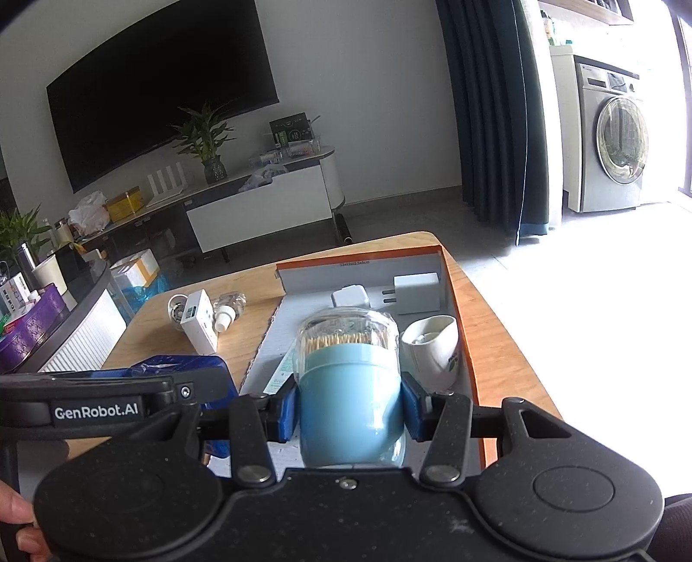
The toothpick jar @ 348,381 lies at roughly 11 centimeters from the camera.
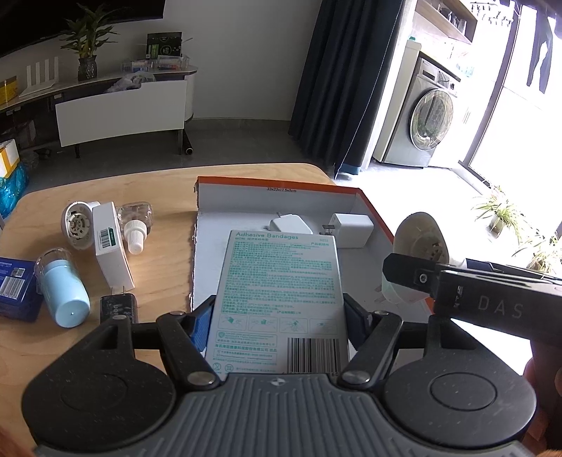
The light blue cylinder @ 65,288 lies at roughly 16 centimeters from the camera.
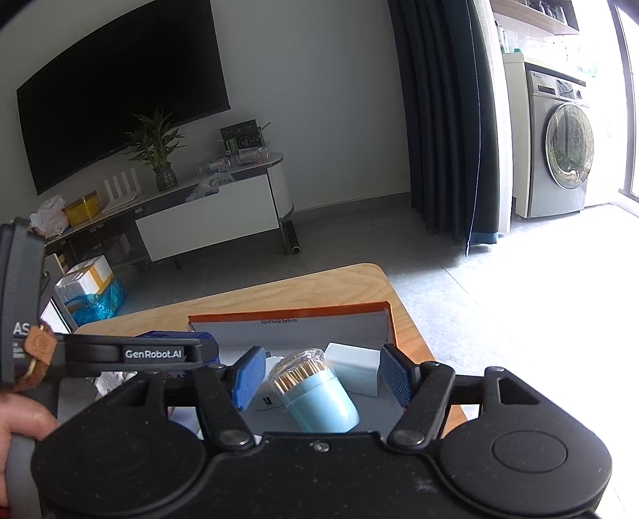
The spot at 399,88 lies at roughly 129 centimeters from the camera.
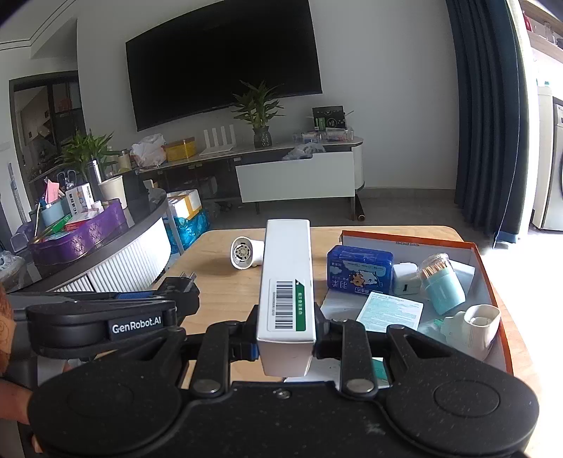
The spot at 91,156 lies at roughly 77 centimeters from the camera.
